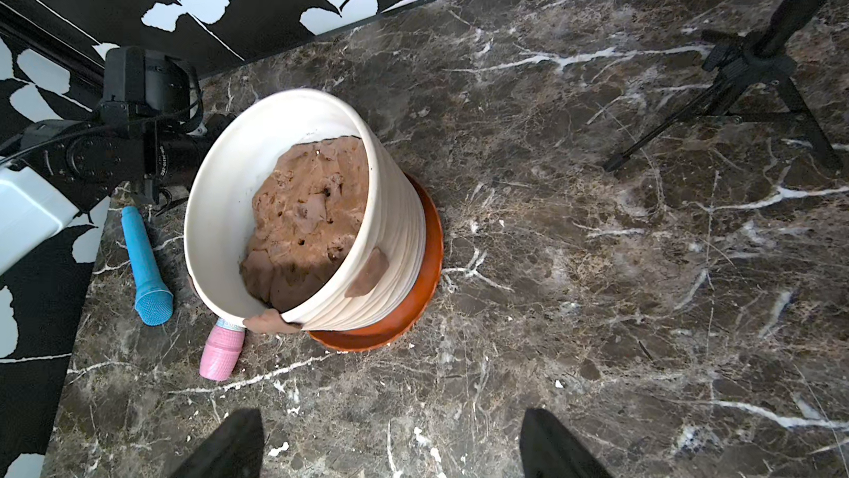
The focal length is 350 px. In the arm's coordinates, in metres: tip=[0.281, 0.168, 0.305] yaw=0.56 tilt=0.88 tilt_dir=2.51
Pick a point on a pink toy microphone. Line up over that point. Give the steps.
Pink toy microphone: pixel (225, 340)
Where the gripper would land: (511, 372)
Offset right in the picture ≈ -0.338 m
Offset up in the picture ≈ 0.030 m
Picture right, in the arm's axes = (cos(yaw), sin(yaw)) = (cos(0.56), sin(0.56)) = (0.847, 0.531)
Picture up, in the arm's axes = (-sin(yaw), cos(yaw)) = (-0.531, 0.847)
Move = offset right * picture right + offset up * picture up = -0.338 * (0.847, 0.531) + 0.030 * (-0.531, 0.847) = (-0.302, -0.154) m
New position = tip + move = (0.281, 0.168) + (-0.302, -0.154) = (-0.021, 0.014) m
Length of the move = sqrt((-0.302)^2 + (-0.154)^2) = 0.339 m
Lined up before the move (within 0.02 m)? 0.339 >= 0.02, so no
